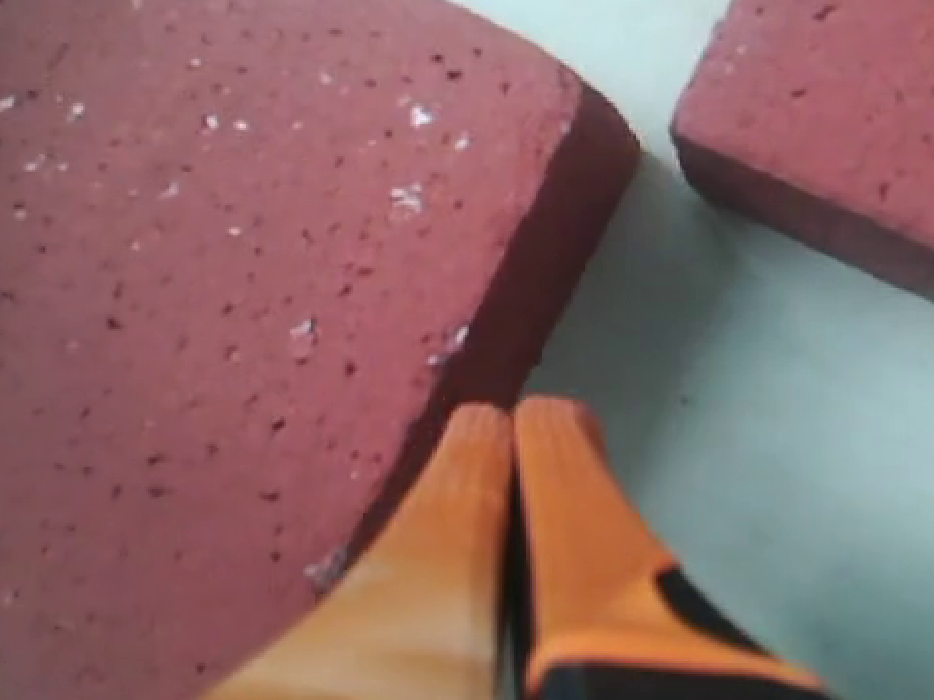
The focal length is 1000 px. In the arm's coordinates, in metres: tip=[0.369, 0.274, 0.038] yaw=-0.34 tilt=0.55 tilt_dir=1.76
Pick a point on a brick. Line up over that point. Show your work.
Brick: pixel (234, 207)
Where the gripper would land: (605, 435)
Offset right in the image ≈ -0.043 m
Offset up in the image ≈ 0.035 m
Image right, in the arm's axes = (cos(yaw), sin(yaw)) = (cos(-0.34), sin(-0.34)) = (0.943, -0.333)
Image up, in the arm's axes = (-sin(yaw), cos(yaw)) = (0.333, 0.943)
Move = offset right × image right + offset up × image up = -0.043 × (0.943, -0.333) + 0.035 × (0.333, 0.943) = (-0.029, 0.047) m
Goal = tip + move = (0.369, 0.274) + (-0.029, 0.047) = (0.340, 0.321) m
Distance to move = √((-0.029)² + 0.047²) = 0.055 m
Lined up to begin with (within 0.02 m)? 0.055 ≥ 0.02, so no
